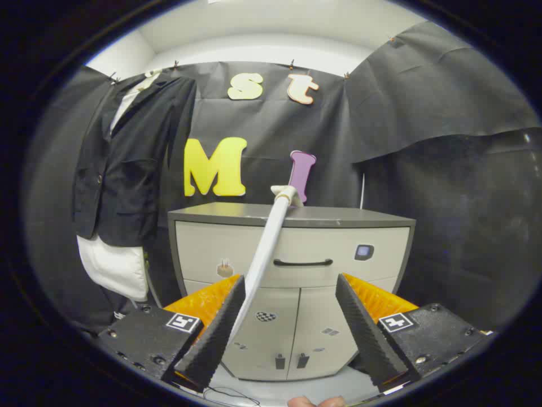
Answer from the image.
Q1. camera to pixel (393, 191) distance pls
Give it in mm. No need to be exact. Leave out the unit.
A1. 640

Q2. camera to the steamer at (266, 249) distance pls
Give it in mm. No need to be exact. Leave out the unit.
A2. 297

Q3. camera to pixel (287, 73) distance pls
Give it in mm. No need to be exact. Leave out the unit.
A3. 867

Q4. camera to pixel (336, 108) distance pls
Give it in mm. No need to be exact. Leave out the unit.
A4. 884

